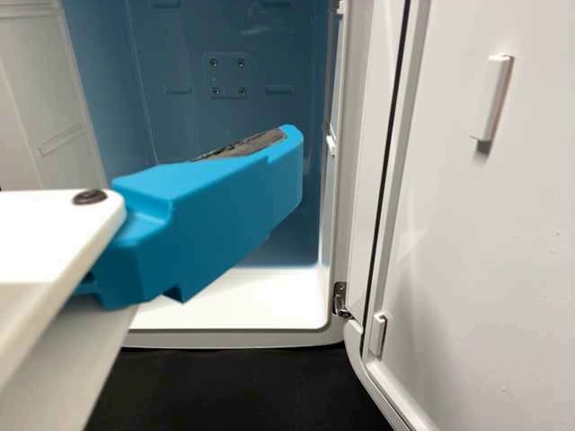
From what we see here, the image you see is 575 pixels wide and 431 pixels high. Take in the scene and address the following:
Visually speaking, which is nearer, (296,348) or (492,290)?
(492,290)

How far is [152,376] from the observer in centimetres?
34.4

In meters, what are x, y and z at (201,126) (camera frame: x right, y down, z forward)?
(-0.098, -0.107, 0.466)

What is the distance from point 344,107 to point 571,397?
0.189m

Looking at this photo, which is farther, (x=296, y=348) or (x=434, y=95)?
(x=296, y=348)

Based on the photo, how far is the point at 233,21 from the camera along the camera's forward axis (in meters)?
0.412

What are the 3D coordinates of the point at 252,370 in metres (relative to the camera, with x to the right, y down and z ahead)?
(-0.028, 0.136, 0.345)

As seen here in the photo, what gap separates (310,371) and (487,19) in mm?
287

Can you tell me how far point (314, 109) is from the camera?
45.6 centimetres

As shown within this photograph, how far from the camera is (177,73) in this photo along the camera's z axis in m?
0.437

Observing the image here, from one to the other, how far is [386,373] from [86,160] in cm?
29.9

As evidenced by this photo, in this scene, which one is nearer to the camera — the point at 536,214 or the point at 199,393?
the point at 536,214

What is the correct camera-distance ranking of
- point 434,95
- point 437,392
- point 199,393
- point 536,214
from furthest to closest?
point 199,393
point 437,392
point 434,95
point 536,214

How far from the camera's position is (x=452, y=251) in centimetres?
21.0

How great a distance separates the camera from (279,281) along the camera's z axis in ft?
1.322

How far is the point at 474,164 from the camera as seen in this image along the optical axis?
0.187 metres

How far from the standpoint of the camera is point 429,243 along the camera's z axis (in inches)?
8.88

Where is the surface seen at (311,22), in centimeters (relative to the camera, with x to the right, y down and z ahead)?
(2.9, -20.2, 41.2)

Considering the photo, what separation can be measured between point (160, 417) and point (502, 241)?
11.00 inches

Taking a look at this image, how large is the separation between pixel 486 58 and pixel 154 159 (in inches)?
15.78

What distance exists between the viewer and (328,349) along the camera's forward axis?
14.23 inches

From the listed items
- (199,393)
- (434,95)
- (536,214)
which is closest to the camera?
(536,214)

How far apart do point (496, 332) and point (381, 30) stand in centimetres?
17.2
